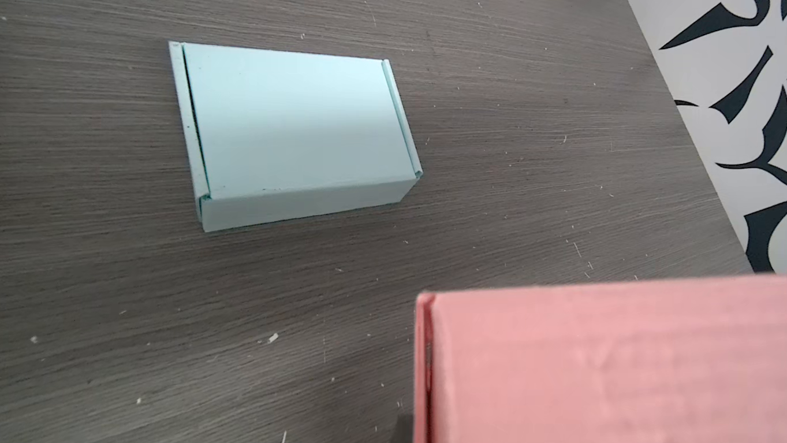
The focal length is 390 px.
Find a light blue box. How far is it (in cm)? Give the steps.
Position in the image: (297, 134)
Edges: (185, 137), (400, 104)
Apparent size = √((400 − 185)² + (137 − 104)²) = 218 px
Real size ≈ 15.3 cm
Distance from the camera = focal length × real size / apparent size = 390 × 15.3 / 218 = 27.4 cm
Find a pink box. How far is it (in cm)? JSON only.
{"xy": [721, 420], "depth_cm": 6.1}
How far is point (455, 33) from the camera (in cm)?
44.5
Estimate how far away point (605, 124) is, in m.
0.537
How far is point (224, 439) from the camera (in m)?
0.223
